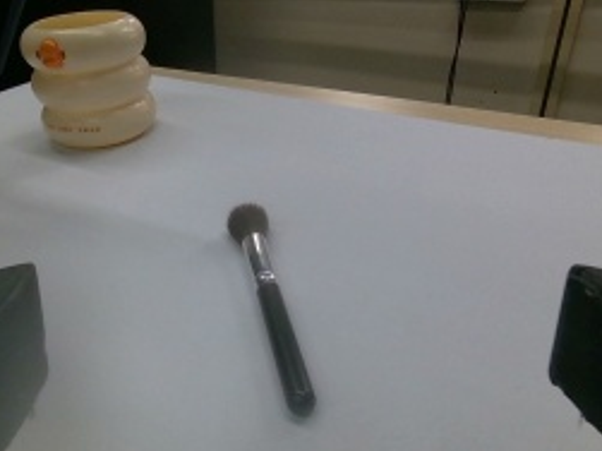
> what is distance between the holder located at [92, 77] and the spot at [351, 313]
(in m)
0.295 m
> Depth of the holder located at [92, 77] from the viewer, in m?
0.410 m
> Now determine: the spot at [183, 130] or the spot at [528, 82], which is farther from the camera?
The spot at [528, 82]
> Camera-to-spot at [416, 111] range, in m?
0.547 m
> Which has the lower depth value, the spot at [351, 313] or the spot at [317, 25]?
The spot at [351, 313]
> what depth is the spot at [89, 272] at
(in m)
0.288 m
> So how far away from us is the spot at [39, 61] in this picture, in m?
0.398 m
